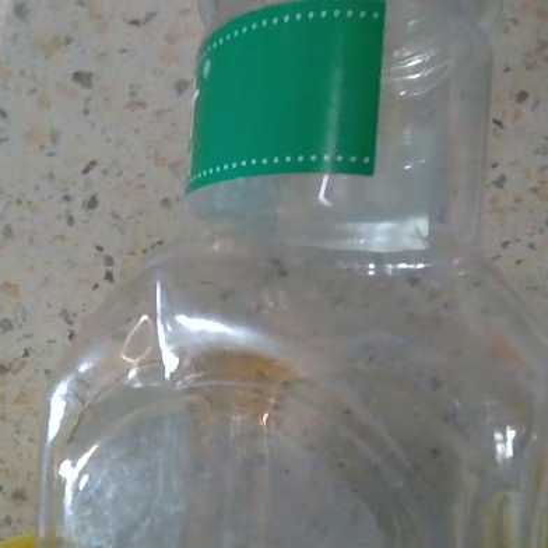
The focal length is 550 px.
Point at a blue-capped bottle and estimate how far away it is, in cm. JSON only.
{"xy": [294, 460], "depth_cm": 6.7}
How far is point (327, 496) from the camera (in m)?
0.066
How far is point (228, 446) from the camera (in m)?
0.068
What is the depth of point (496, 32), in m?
0.102
